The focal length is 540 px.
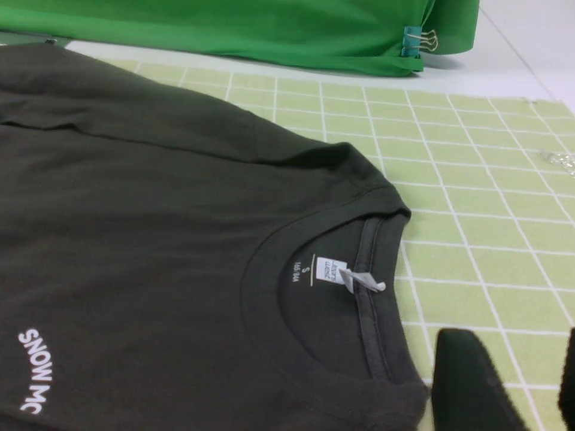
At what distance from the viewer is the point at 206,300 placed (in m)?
0.324

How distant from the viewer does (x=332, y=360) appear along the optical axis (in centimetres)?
29.5

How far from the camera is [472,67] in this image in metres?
0.701

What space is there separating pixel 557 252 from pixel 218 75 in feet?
1.257

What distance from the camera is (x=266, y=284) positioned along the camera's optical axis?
1.108 ft

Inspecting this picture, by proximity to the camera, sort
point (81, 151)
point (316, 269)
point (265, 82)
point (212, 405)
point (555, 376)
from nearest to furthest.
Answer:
point (212, 405) → point (555, 376) → point (316, 269) → point (81, 151) → point (265, 82)

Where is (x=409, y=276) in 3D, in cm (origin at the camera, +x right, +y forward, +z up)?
(8.2, 35.8, -4.1)

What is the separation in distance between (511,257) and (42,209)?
0.327 metres

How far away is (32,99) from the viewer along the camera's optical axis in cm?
48.3

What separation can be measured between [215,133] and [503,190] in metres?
0.253

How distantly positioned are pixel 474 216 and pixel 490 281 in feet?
0.249

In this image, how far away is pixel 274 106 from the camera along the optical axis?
0.546m

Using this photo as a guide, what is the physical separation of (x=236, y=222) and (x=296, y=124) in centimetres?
16.9

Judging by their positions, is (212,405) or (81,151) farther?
(81,151)

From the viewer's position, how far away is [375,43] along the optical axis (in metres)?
0.642

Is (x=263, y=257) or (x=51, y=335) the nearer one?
(x=51, y=335)

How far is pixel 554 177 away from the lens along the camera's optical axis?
0.485 metres

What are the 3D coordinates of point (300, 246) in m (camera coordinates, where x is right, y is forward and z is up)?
(0.009, 0.370, -0.021)

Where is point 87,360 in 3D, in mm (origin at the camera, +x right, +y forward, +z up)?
(-101, 284, -74)

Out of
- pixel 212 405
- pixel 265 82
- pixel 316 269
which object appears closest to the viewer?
pixel 212 405

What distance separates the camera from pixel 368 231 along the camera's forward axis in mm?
387

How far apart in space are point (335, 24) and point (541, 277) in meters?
0.393

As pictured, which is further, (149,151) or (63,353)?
(149,151)
